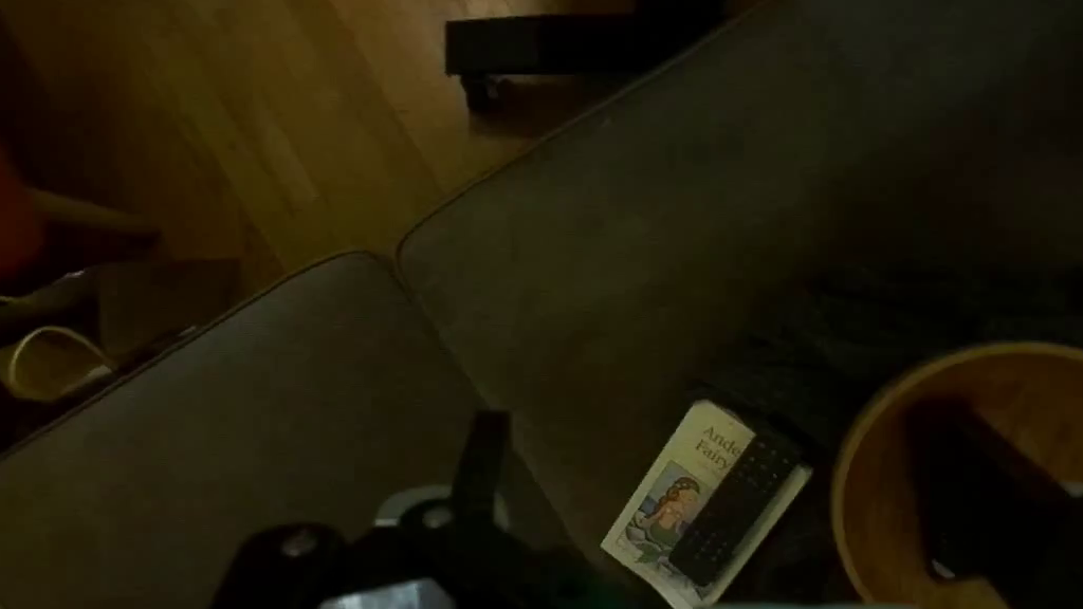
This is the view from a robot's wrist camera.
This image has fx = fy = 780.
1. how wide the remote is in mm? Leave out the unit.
49
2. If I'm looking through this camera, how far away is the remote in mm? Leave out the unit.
724
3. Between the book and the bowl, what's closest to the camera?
bowl
